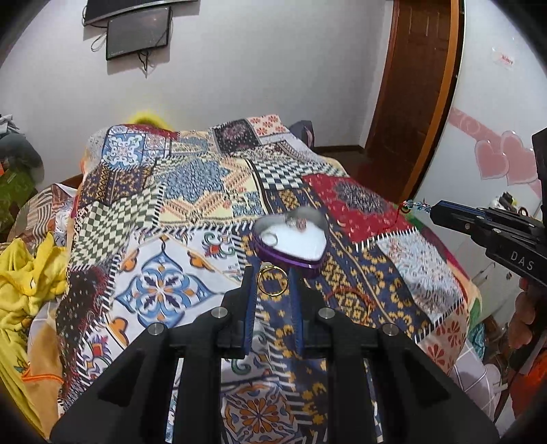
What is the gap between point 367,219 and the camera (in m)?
0.322

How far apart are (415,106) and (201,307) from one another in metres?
2.017

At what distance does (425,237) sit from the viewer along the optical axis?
31.0 cm

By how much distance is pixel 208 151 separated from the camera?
64.1cm

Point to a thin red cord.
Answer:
(348,288)

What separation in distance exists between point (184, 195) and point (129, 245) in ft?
0.439

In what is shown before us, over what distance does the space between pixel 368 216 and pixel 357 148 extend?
2.101 m

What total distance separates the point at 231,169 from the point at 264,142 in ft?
1.164

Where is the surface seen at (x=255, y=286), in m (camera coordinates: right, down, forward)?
(-0.009, 0.033, 0.102)

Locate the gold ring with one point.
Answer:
[272,281]

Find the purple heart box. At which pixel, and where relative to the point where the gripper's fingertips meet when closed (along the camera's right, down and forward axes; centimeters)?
(291, 244), offset (2.1, -0.4, 12.9)

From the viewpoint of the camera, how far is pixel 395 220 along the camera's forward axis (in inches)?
13.07

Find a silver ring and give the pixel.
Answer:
[270, 238]

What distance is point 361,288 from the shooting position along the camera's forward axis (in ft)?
0.740

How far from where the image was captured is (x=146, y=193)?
0.339 meters

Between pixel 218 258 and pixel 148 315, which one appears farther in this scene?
pixel 218 258

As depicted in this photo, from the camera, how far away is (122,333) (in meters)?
0.128

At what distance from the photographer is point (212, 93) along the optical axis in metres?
1.167

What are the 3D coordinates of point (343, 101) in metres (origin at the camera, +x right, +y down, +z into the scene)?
(0.642, -1.101, 1.647)

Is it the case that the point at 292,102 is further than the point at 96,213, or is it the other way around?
the point at 292,102

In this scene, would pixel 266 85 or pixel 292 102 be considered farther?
pixel 292 102
